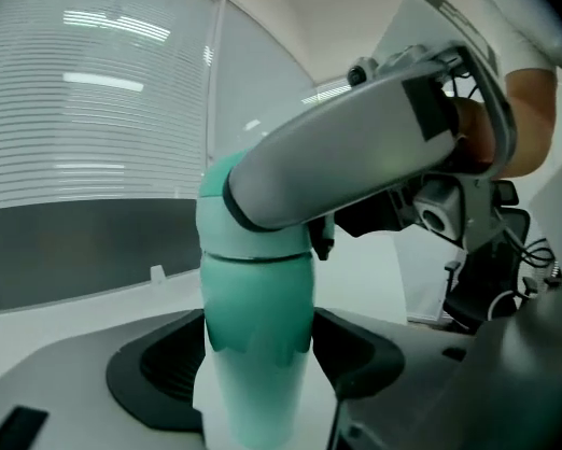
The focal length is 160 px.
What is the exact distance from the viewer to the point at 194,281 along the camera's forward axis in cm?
42.8

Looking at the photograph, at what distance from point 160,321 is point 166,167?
1.792 feet

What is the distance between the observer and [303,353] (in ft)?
0.23

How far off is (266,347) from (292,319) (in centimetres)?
1.8

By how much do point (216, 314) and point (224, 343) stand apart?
1.7cm

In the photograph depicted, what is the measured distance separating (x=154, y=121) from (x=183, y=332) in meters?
0.62

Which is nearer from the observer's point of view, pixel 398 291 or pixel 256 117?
pixel 398 291

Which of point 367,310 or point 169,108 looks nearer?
point 367,310

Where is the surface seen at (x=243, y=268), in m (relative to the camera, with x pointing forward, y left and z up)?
(0.057, 0.013, -0.016)

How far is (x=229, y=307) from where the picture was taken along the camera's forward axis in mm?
58

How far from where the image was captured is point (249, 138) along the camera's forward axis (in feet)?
2.38

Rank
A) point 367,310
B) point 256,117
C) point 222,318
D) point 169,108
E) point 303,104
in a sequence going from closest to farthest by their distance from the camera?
point 222,318 < point 367,310 < point 169,108 < point 256,117 < point 303,104

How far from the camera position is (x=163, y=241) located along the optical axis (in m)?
0.40

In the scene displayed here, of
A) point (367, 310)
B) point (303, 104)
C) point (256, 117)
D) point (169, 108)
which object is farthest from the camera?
point (303, 104)

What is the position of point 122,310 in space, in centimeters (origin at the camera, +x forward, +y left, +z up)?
(22.8, 34.1, -18.6)

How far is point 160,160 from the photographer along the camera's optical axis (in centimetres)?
41.8

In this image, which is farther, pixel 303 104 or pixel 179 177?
pixel 303 104

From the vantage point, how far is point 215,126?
1.875ft

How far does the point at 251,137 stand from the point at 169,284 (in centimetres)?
72.6

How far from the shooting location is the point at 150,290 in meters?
0.34

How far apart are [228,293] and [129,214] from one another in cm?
46.1

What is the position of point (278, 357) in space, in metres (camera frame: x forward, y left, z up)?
(0.062, 0.000, -0.061)

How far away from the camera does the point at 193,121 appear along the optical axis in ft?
1.62
